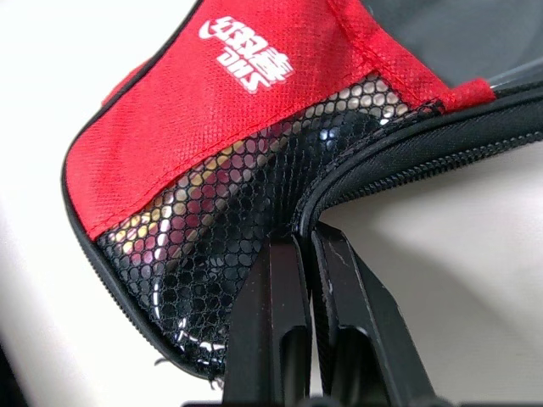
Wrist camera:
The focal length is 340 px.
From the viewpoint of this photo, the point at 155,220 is 101 millimeters away.
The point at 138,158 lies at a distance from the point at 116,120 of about 20 millimeters.
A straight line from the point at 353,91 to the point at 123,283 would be 90 millimeters long.
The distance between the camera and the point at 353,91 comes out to 99 millimeters.
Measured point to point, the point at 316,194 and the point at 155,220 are 49 millimeters apart.
